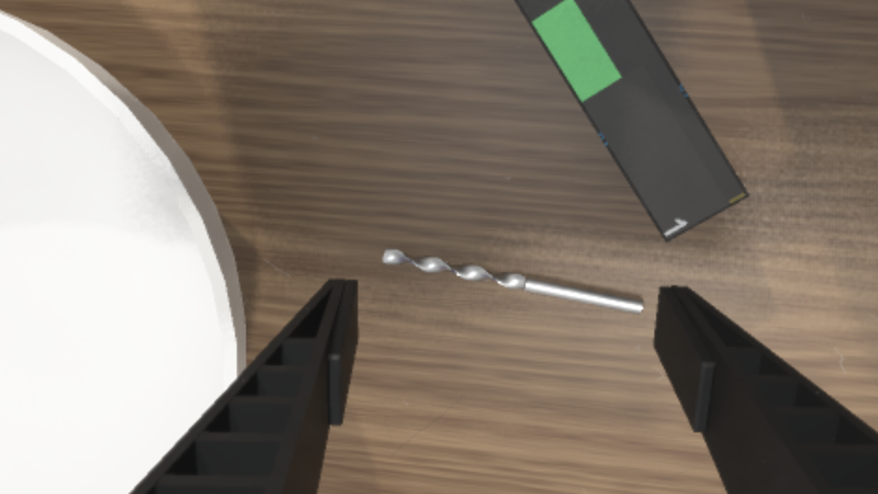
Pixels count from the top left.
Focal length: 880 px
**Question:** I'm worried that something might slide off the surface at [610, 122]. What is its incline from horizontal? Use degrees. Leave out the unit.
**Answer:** 0

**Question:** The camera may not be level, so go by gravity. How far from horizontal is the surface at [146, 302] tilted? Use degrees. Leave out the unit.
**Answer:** 7

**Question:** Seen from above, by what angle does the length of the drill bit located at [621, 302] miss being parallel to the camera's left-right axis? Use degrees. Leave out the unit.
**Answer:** 9

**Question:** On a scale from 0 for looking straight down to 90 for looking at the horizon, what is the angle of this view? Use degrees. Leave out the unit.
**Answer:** 18

